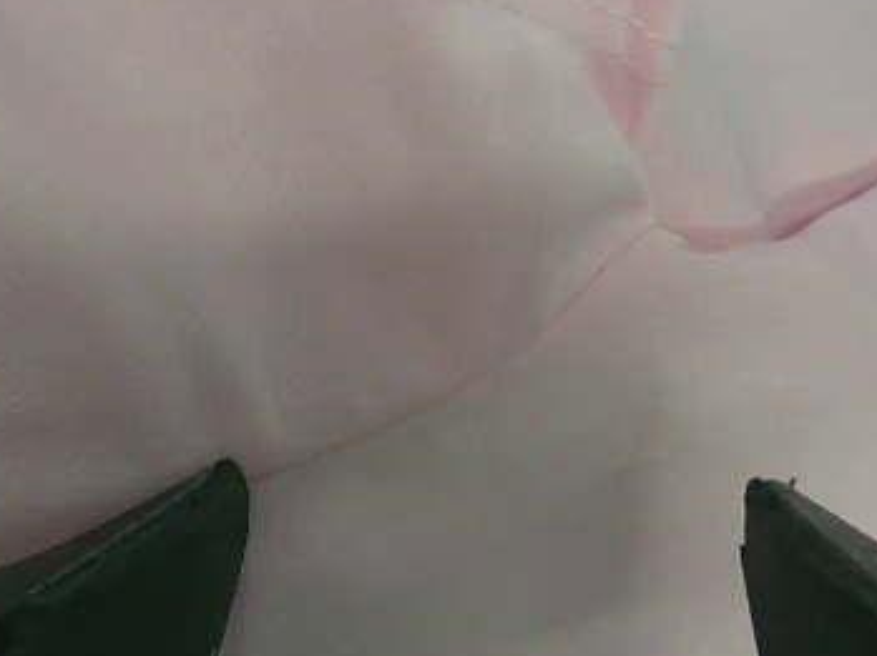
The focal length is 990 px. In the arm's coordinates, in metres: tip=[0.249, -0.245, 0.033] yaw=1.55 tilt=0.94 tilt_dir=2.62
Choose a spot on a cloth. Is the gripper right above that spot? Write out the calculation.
Cloth: pixel (523, 159)
Where the gripper would land: (423, 473)
Error right in the picture ≈ 0.015 m
Error up in the picture ≈ 0.052 m
Picture right, in the arm's axes = (cos(yaw), sin(yaw)) = (cos(1.55), sin(1.55)) = (0.021, 1.000)
Picture up, in the arm's axes = (-sin(yaw), cos(yaw)) = (-1.000, 0.021)
Move = error right · picture right + error up · picture up = 0.015 · (0.021, 1.000) + 0.052 · (-1.000, 0.021) = (-0.052, 0.016) m
Goal = tip + move = (0.249, -0.245) + (-0.052, 0.016) = (0.197, -0.229) m
Length of the move = √((-0.052)² + 0.016²) = 0.054 m
Lined up (within 0.02 m)? 0.054 ≥ 0.02, so no
